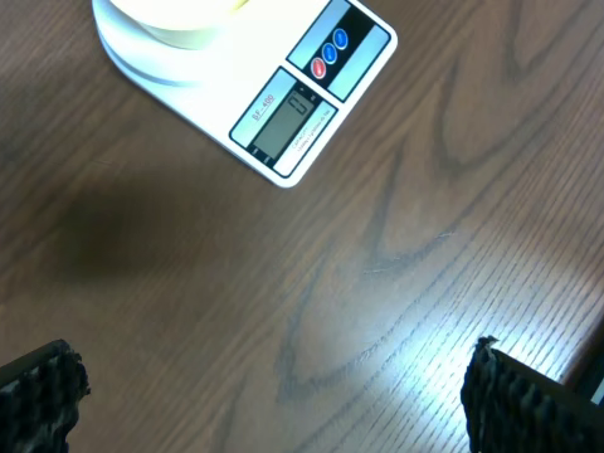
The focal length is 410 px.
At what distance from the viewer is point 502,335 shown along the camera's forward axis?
1.027 feet

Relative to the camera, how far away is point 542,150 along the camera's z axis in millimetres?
331

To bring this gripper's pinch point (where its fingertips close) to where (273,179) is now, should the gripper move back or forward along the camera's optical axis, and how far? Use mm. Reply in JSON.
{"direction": "forward", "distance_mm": 206}

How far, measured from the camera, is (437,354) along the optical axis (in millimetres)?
309

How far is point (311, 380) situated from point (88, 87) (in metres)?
0.289

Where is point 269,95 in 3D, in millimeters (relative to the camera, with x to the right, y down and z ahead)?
(-24, -98, 303)

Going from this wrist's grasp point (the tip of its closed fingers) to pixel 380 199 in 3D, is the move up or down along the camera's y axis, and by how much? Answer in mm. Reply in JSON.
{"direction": "up", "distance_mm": 55}

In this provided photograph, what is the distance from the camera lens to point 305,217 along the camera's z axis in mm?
315

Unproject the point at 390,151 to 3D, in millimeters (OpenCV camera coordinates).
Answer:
(69, -59, 325)

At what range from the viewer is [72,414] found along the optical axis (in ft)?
0.306

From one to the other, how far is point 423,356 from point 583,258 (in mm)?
145

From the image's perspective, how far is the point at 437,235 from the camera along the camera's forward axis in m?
0.319

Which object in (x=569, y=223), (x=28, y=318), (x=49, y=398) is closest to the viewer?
(x=49, y=398)

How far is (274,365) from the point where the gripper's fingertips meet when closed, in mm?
218

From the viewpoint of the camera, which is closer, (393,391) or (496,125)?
(393,391)

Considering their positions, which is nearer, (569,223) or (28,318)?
(28,318)

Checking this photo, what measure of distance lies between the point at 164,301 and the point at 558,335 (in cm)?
29.6

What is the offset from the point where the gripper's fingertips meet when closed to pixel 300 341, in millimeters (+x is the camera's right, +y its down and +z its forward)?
(5, 52, 210)

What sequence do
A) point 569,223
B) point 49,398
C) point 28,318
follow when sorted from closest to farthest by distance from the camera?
point 49,398
point 28,318
point 569,223

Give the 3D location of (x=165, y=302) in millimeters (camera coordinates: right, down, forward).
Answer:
(-103, 57, 303)

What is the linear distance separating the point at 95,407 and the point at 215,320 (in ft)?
0.359

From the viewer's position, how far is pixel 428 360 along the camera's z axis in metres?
0.308

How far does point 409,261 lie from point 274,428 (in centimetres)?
15.9

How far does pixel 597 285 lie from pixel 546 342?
59mm

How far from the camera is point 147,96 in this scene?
0.320 m

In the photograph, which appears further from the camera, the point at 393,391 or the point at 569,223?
the point at 569,223

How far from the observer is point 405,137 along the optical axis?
32.6 centimetres
